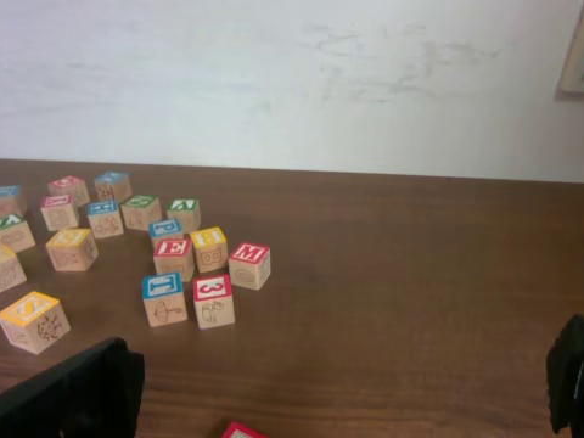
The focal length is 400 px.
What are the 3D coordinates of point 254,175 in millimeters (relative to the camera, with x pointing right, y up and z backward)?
(-56, 67, -621)

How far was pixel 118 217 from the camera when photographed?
0.460 m

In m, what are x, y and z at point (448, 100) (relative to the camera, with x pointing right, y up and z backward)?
(0.230, 0.174, -0.560)

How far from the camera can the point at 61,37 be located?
0.570m

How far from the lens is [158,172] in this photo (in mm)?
633

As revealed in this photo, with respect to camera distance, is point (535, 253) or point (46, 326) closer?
point (46, 326)

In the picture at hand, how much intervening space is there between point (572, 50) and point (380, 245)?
38.7cm

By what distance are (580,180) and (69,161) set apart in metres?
0.831

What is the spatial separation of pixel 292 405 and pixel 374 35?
0.470m

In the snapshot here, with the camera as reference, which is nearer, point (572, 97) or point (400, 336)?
point (400, 336)

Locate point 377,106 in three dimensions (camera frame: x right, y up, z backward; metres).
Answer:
(0.128, 0.167, -0.576)

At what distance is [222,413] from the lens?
0.269 meters

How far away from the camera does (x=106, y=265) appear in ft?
1.368

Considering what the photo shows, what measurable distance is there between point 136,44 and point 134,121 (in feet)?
0.370

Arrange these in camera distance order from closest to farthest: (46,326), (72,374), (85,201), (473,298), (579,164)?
1. (72,374)
2. (46,326)
3. (473,298)
4. (85,201)
5. (579,164)

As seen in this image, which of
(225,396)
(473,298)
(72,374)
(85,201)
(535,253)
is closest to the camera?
(72,374)

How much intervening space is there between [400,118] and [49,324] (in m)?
0.495

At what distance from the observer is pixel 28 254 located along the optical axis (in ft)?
1.430

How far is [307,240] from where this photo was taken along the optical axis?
1.497ft

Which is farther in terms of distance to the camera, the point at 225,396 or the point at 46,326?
the point at 46,326

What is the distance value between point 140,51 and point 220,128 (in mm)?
149

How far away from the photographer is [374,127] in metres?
0.592

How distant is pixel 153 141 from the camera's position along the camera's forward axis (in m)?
0.638
